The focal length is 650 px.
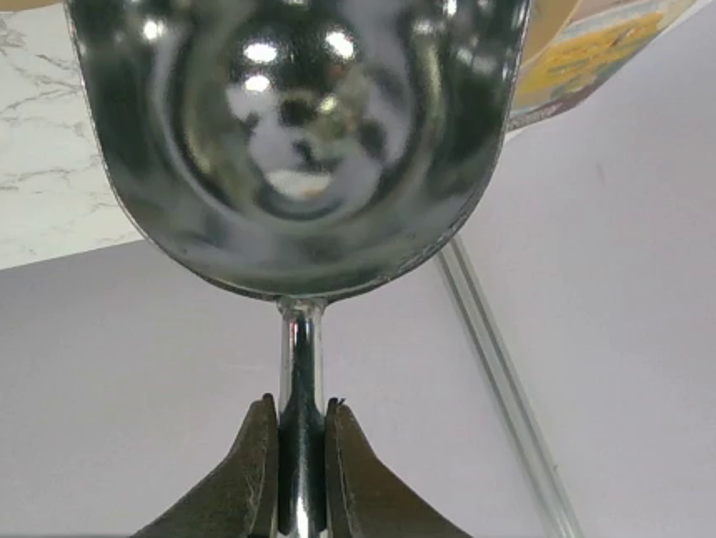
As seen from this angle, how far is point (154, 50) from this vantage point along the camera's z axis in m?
0.11

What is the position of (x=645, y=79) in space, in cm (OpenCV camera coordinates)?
(25.8, -17.0, 61.7)

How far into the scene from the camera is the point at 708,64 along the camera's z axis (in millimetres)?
575

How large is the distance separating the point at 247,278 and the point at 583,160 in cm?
62.2

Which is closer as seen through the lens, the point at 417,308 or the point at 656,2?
the point at 656,2

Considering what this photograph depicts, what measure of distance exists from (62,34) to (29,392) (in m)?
0.36

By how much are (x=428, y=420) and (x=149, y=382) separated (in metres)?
0.32

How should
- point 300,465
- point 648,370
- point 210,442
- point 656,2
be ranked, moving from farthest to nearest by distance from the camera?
point 648,370 > point 210,442 > point 656,2 > point 300,465

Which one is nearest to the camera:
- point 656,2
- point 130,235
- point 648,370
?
point 656,2

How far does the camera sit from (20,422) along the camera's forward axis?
1.684 feet

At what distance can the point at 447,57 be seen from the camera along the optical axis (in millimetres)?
111

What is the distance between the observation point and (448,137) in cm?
11.7

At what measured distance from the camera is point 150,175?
11.4 centimetres

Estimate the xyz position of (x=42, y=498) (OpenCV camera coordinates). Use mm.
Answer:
(-259, 188, 504)

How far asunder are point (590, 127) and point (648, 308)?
0.19 meters

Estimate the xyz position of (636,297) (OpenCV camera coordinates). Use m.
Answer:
(0.275, 0.029, 0.662)

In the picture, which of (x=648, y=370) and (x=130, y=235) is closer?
(x=130, y=235)

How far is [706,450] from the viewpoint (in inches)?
24.94

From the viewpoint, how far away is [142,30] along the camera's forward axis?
4.18 inches

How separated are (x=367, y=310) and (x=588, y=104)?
30.6cm

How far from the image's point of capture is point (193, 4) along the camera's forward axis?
105 mm

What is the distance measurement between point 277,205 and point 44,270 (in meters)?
0.52

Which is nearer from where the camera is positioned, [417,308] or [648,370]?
[648,370]
